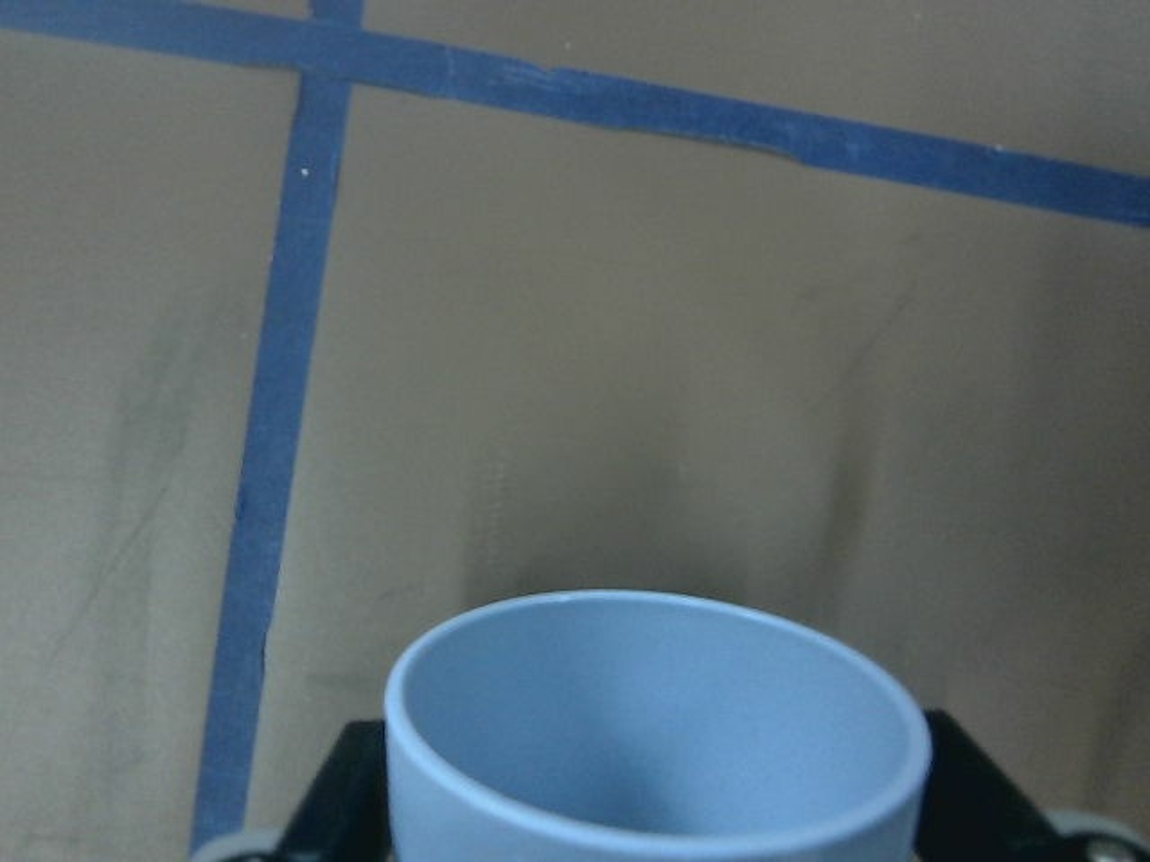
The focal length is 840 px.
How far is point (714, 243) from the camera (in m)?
0.163
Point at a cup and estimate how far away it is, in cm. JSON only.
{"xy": [588, 726], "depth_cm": 15.9}
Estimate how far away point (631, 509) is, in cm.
16.6
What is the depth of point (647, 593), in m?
0.162
